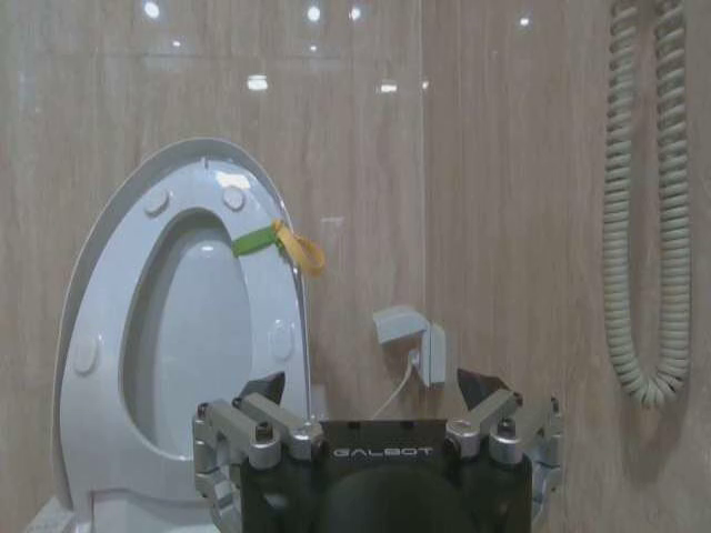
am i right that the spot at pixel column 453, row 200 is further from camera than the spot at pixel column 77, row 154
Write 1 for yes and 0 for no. 0
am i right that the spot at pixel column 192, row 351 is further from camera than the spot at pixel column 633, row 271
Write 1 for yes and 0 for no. 1
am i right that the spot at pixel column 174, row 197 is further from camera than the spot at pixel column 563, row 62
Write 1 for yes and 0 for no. 1
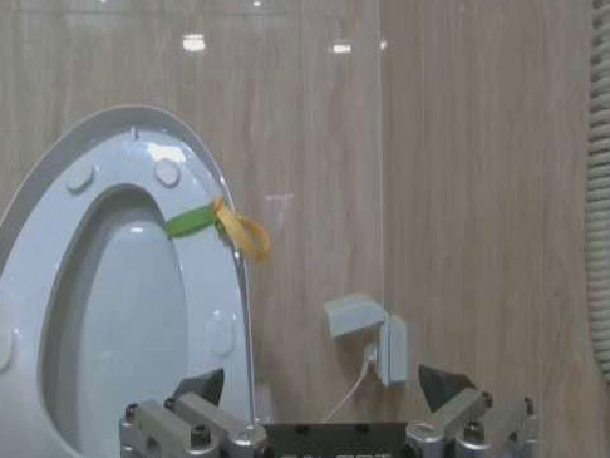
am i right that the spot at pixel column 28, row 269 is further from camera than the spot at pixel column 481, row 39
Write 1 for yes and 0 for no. 1
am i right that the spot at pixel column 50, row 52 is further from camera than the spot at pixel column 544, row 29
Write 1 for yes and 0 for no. 1
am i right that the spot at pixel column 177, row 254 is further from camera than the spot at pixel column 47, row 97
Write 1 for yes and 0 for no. 0
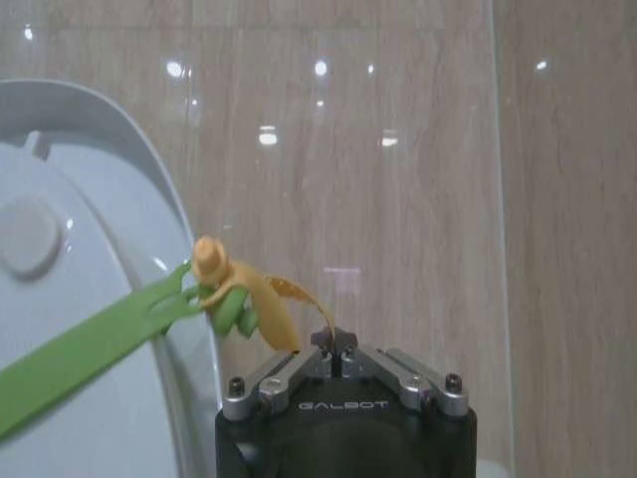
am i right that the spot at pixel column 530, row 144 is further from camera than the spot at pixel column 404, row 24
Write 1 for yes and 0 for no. 0
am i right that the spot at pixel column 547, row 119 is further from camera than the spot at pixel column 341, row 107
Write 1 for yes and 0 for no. 0
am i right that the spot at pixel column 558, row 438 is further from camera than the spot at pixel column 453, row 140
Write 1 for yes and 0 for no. 0
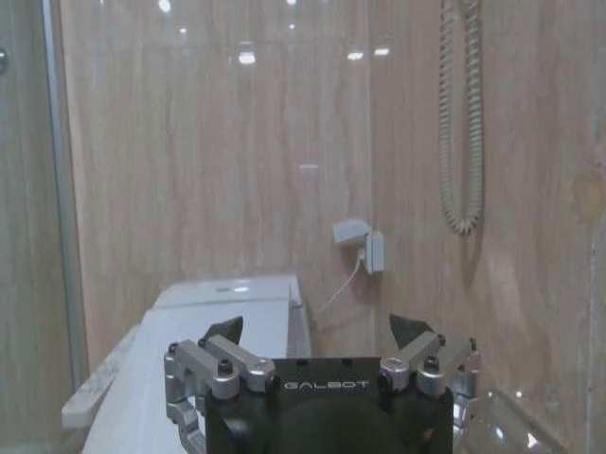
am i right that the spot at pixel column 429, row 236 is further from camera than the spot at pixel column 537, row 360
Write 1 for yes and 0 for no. 1
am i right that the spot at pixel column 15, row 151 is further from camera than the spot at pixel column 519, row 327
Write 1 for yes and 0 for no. 1
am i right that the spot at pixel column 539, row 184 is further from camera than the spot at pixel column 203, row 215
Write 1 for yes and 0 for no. 0
